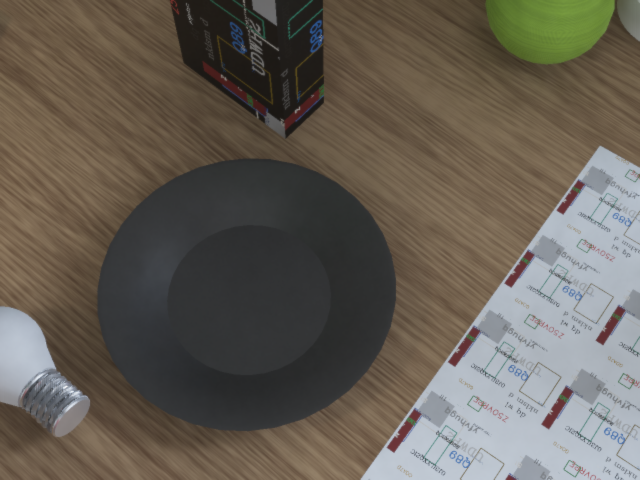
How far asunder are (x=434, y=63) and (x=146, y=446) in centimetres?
30.1

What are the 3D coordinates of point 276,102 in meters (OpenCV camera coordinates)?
(-0.026, -0.081, 0.563)

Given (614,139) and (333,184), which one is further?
(614,139)

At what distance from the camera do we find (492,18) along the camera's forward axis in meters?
0.589

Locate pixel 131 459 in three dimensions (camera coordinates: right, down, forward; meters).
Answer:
(-0.099, 0.115, 0.501)

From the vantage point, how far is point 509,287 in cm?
54.4

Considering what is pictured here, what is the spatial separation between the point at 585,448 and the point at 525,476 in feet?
0.118

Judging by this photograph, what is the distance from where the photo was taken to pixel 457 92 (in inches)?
23.89

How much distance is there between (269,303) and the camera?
53.6 cm

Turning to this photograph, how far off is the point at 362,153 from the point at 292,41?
9.6cm

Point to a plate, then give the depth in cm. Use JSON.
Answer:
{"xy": [246, 294], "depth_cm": 53.9}

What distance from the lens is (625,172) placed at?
578 millimetres

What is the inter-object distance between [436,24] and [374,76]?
0.196 ft

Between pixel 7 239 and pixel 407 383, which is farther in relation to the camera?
pixel 7 239

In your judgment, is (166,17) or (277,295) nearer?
(277,295)

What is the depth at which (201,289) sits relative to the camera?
54.1 cm

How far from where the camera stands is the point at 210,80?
608mm

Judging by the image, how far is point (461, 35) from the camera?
2.060ft
